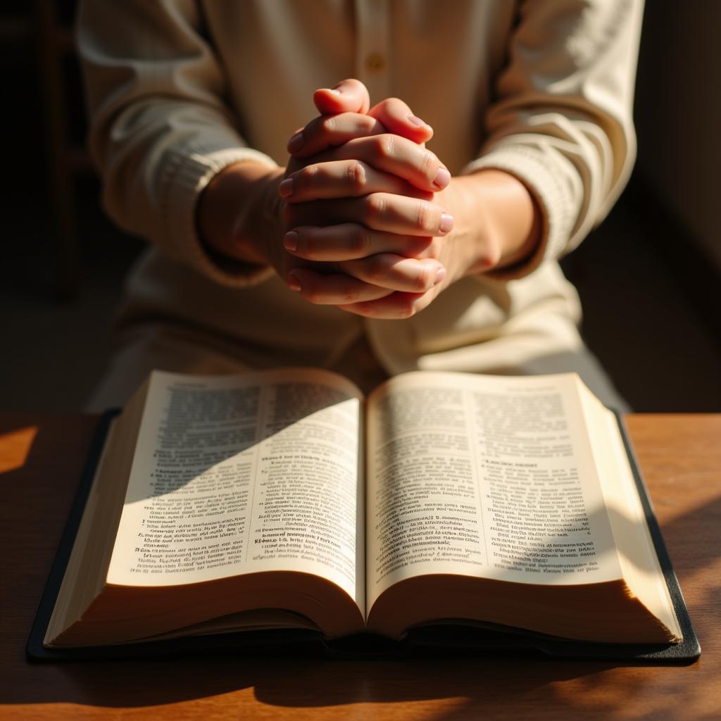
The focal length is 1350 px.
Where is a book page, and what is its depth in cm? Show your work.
Location: (243, 481)
Endpoints: (120, 522), (358, 443)
Apparent span = sqrt((358 - 120)**2 + (522 - 443)**2) = 251 px
Real span ~ 12.8 cm
Depth = focal length * real span / apparent span = 1350 * 12.8 / 251 = 68.8 cm
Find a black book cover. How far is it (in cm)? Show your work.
Location: (365, 642)
Endpoints: (41, 602), (693, 627)
Apparent span = sqrt((693 - 41)**2 + (627 - 602)**2) = 652 px
Real span ~ 30.7 cm
Depth = focal length * real span / apparent span = 1350 * 30.7 / 652 = 63.6 cm
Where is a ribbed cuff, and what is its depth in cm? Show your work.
Location: (184, 201)
Endpoints: (190, 143), (216, 281)
Apparent span = sqrt((216 - 190)**2 + (281 - 143)**2) = 140 px
Real span ~ 8.8 cm
Depth = focal length * real span / apparent span = 1350 * 8.8 / 140 = 84.9 cm
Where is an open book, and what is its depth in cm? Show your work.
Location: (364, 511)
Endpoints: (83, 515), (641, 511)
Apparent span = sqrt((641 - 83)**2 + (515 - 511)**2) = 558 px
Real span ~ 27.8 cm
Depth = focal length * real span / apparent span = 1350 * 27.8 / 558 = 67.3 cm
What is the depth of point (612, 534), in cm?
65.7
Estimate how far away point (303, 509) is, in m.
0.668
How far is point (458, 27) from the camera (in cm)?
88.9
